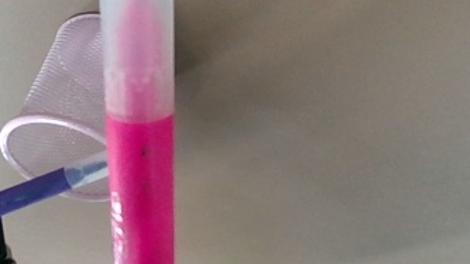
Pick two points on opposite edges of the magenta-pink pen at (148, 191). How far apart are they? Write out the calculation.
Real size ≈ 1.4 cm
Edges: (110, 192), (172, 191)
Apparent size = √((172 - 110)² + (192 - 191)²) = 62 px
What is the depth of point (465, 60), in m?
0.330
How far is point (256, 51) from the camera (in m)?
0.365
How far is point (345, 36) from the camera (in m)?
0.337
